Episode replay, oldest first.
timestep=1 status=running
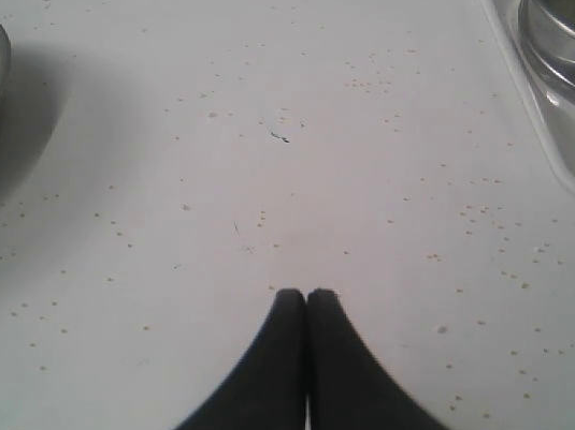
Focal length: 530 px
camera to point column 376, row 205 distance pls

0.284 meters

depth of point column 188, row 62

0.374 meters

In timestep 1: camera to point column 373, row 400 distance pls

0.076 meters

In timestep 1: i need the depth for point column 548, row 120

0.305 meters

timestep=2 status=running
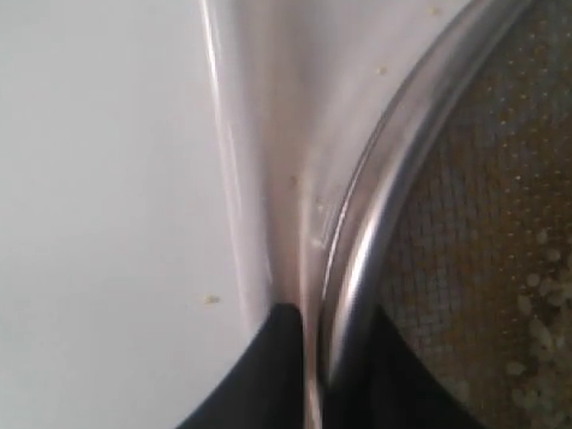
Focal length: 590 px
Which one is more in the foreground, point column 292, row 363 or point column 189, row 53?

Point column 292, row 363

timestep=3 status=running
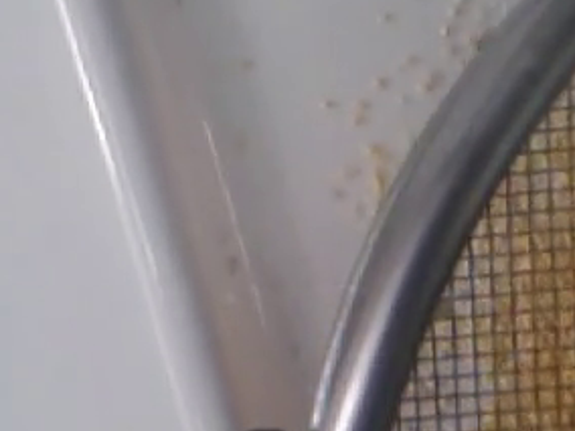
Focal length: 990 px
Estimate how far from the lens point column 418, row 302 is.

0.093 meters

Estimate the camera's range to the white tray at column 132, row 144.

0.162 meters

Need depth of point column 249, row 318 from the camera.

0.168 meters

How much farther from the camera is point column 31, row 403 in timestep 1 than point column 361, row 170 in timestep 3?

0.064 meters

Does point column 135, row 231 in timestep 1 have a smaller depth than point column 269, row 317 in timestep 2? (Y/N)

N

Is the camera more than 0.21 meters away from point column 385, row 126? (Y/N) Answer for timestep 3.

N

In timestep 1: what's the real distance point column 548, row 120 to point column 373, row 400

0.281 meters

